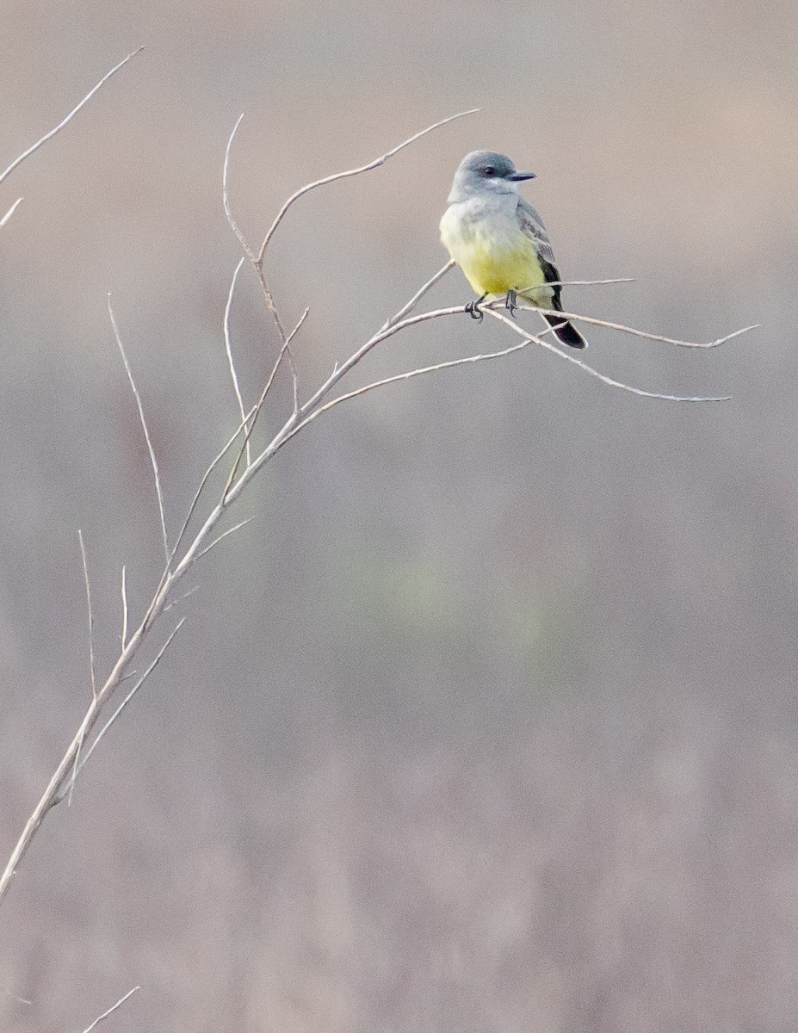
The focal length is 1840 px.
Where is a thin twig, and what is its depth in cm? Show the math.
Location: (256, 262)
Opposite edges: (238, 120), (293, 389)
Apparent span = sqrt((293 - 238)^2 + (389 - 120)^2) = 275 px
Actual span ≈ 24.5 cm
Depth = focal length * actual span / apparent span = 1840 * 24.5 / 275 = 163.9 cm
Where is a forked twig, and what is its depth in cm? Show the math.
Location: (633, 329)
Opposite edges: (482, 306), (755, 329)
Apparent span = sqrt((755 - 482)^2 + (329 - 306)^2) = 274 px
Actual span ≈ 23.5 cm
Depth = focal length * actual span / apparent span = 1840 * 23.5 / 274 = 157.8 cm
